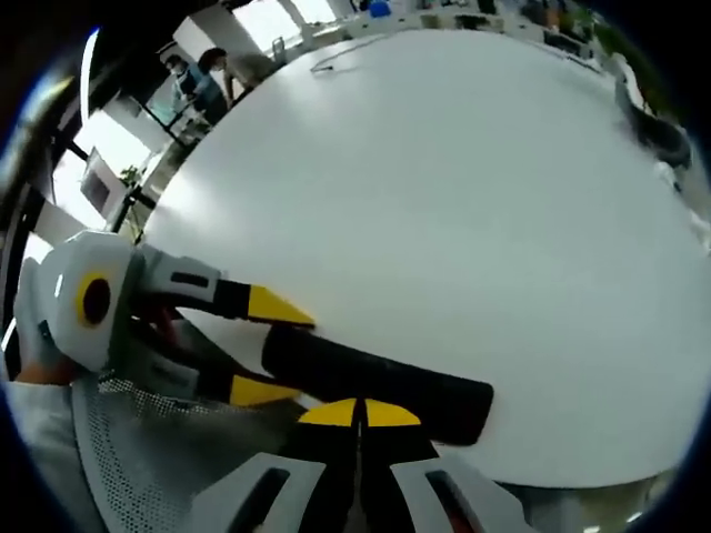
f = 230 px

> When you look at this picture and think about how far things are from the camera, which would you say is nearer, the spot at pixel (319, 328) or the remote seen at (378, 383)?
The remote seen at (378, 383)
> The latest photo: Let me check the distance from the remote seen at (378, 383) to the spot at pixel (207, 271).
Roughly 13.0cm
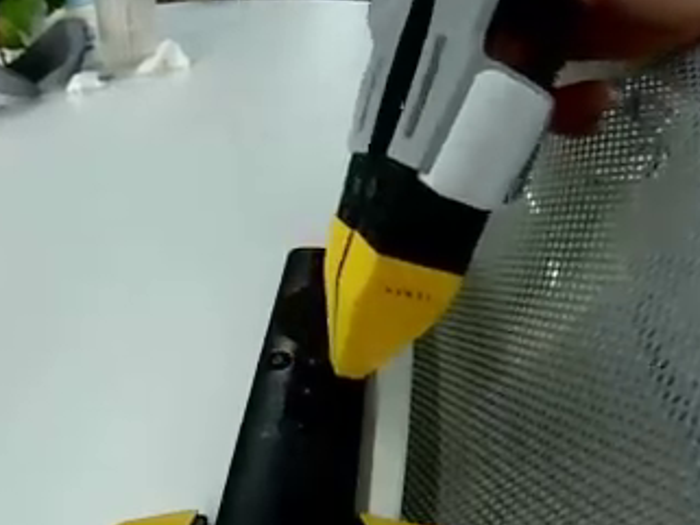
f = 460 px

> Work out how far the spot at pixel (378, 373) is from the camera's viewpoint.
Roughly 17.4cm
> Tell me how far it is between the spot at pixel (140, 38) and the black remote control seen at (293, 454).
Roughly 55.5cm
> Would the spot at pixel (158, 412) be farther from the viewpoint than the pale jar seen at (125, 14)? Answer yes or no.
No
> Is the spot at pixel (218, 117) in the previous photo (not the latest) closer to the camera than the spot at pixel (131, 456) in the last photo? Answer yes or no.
No
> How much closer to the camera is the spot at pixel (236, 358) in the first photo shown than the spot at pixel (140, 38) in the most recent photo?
30.1cm
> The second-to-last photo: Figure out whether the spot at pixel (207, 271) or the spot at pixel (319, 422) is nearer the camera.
The spot at pixel (319, 422)
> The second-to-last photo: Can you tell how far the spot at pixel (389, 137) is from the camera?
Roughly 21.8cm
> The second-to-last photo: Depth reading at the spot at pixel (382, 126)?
Roughly 23.0cm
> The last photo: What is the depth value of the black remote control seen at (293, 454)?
Roughly 12.6cm
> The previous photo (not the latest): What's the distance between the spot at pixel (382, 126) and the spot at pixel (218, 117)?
Roughly 244.1cm
